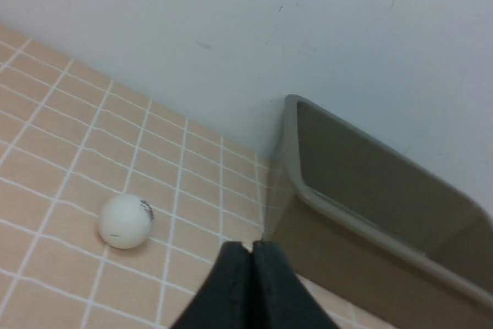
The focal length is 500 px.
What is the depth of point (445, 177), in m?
0.64
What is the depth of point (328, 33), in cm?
54.1
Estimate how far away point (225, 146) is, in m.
0.58
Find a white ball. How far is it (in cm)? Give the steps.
Position in the image: (126, 217)
Opposite edges: (118, 248), (132, 194)
Size in the image = √((132 − 118)² + (248 − 194)²) = 56 px
True size ≈ 3.8 cm
Distance from the camera = focal length × true size / size in the image = 500 × 3.8 / 56 = 33.9 cm
